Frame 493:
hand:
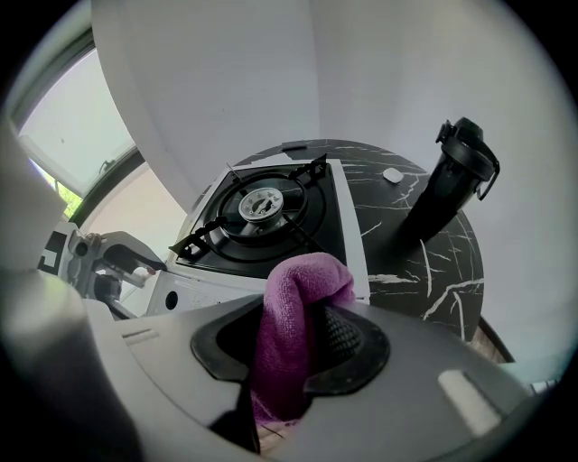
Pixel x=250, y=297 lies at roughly 9.1 centimetres from the camera.
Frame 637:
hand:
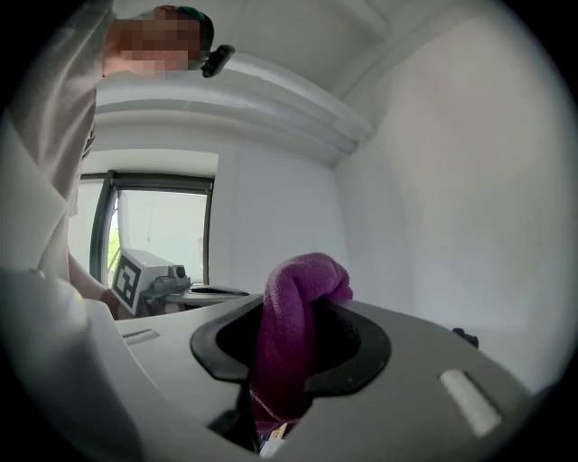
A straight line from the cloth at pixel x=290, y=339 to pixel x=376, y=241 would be 101.3 centimetres long.
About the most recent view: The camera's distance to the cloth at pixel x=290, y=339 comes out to 6.7 centimetres.
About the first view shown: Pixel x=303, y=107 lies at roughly 69.2 centimetres from the camera.
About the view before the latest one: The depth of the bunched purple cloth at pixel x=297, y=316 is 7.7 centimetres.
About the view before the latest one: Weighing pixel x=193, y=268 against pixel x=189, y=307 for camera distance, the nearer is pixel x=189, y=307.
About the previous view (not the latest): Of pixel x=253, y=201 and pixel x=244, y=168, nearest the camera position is pixel x=253, y=201.
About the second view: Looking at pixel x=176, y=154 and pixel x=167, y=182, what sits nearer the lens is pixel x=176, y=154.
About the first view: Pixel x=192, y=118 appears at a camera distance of 41.5 centimetres.
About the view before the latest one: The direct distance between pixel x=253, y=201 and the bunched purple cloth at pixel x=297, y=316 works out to 17.5 centimetres.
